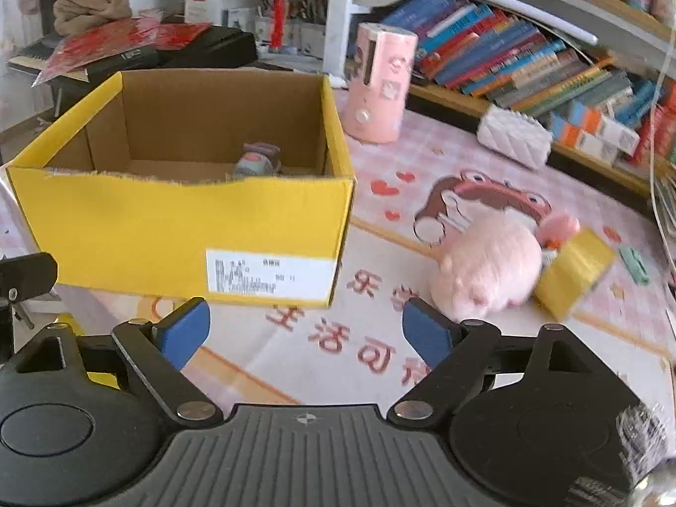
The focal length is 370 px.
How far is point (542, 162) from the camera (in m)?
0.484
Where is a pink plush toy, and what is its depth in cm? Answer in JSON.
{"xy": [491, 265], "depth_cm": 24.1}
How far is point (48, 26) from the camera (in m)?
1.764
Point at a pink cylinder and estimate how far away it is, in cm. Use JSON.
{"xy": [382, 84], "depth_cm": 45.6}
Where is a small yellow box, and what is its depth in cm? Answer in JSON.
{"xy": [573, 273], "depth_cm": 23.9}
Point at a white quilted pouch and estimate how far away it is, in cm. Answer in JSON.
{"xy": [513, 136], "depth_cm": 49.4}
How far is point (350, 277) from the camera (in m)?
0.307
